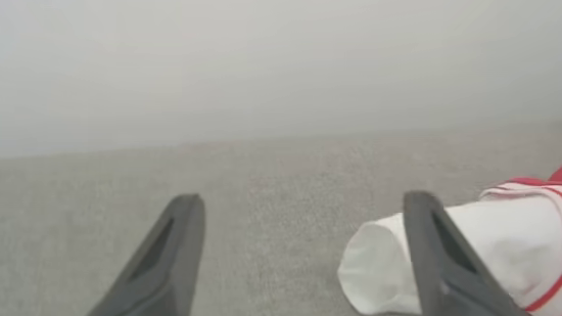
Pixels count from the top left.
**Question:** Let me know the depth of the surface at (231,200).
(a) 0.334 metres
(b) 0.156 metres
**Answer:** a

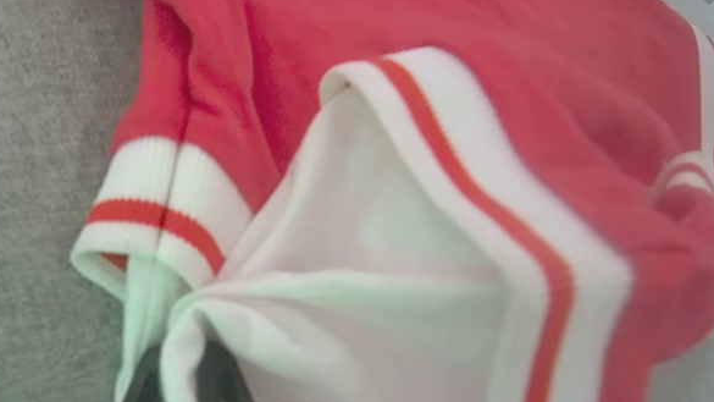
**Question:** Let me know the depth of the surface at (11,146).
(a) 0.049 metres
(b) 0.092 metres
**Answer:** b

